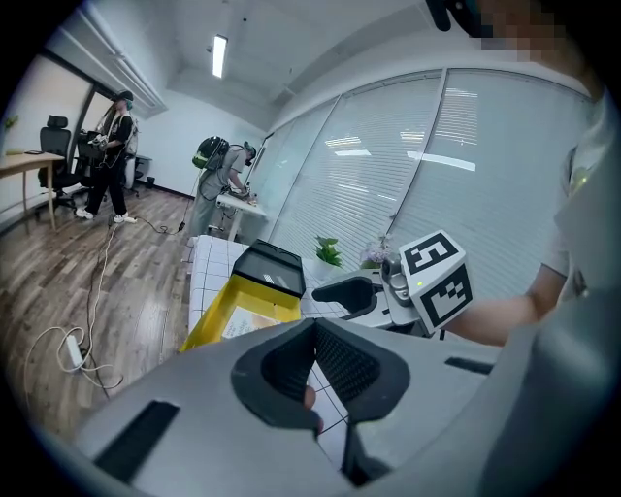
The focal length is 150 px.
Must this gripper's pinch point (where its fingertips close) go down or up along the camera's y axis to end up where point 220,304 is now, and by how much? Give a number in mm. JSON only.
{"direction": "down", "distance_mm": 78}

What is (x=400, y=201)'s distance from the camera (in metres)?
0.600

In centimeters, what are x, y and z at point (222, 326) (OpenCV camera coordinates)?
(-18.2, 16.1, 25.1)

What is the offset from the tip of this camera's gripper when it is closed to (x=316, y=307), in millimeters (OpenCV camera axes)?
(9, 152, 373)

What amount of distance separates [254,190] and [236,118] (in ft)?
7.677

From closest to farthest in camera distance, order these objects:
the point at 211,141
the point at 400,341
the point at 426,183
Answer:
1. the point at 400,341
2. the point at 426,183
3. the point at 211,141

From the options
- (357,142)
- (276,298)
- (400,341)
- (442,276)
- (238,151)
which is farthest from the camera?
(238,151)

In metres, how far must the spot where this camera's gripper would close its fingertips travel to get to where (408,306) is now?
0.093

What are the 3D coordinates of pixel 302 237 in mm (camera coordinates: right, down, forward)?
(-77, -82, 1147)

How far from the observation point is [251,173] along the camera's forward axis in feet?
10.946

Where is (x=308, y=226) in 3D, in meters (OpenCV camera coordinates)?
(-0.030, -0.163, 1.121)

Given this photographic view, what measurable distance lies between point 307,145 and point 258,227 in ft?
3.950

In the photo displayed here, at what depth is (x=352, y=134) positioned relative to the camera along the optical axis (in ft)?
3.102

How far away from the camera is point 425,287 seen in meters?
0.103

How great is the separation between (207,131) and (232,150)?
2616mm

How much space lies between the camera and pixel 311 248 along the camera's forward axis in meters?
1.040

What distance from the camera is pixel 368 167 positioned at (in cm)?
79.2

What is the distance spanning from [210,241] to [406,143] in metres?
1.079

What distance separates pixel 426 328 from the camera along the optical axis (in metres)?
0.115

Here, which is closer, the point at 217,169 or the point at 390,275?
the point at 390,275

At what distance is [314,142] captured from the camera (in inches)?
52.57

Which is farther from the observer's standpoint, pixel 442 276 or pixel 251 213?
pixel 251 213

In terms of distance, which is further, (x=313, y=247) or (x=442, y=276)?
(x=313, y=247)

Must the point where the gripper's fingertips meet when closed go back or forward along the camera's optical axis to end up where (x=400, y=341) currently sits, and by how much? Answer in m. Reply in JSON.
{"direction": "back", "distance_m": 0.053}

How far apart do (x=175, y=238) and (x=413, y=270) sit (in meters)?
2.413

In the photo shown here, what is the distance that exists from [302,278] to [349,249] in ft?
1.353

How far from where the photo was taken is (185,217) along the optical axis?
2.166m
